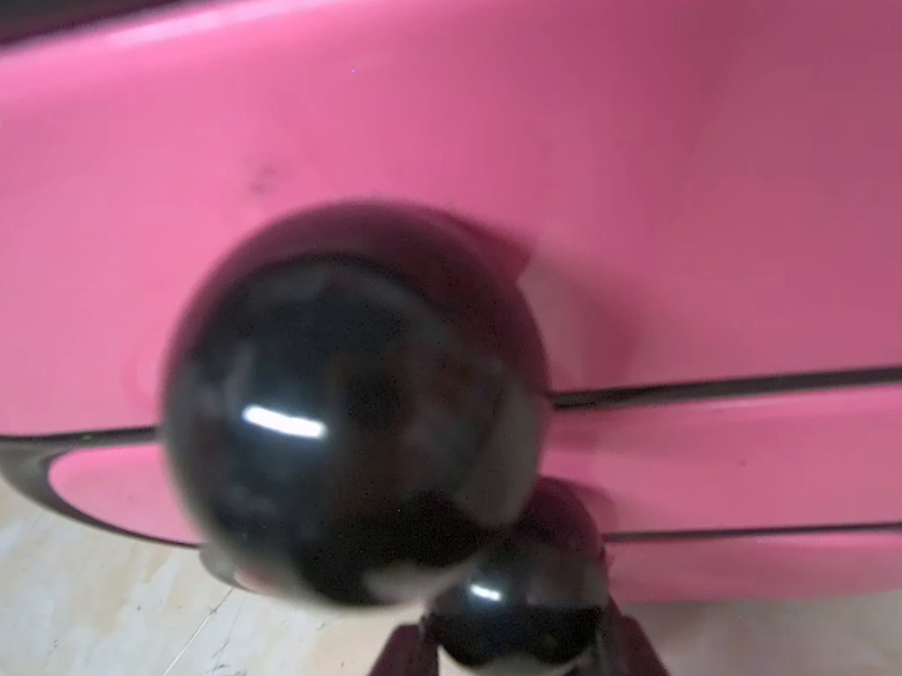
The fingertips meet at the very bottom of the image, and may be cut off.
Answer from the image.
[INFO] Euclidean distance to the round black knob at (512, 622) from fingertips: 1.4 centimetres
